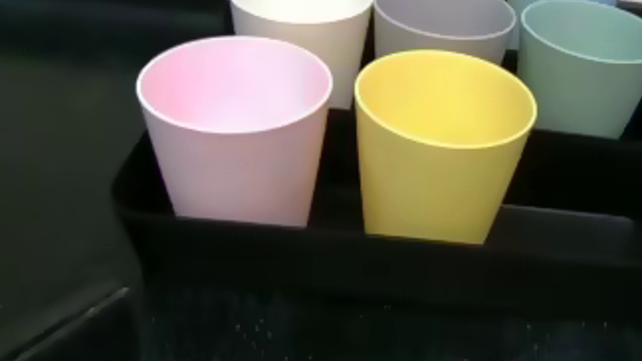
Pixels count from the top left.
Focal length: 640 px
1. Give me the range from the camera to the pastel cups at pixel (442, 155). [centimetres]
24.1 centimetres
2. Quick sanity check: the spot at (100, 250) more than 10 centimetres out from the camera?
yes
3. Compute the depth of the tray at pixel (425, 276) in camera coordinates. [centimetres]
27.5 centimetres
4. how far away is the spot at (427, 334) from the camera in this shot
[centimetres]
27.7 centimetres
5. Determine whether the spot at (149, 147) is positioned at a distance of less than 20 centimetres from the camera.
no
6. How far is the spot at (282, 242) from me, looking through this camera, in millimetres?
272 millimetres
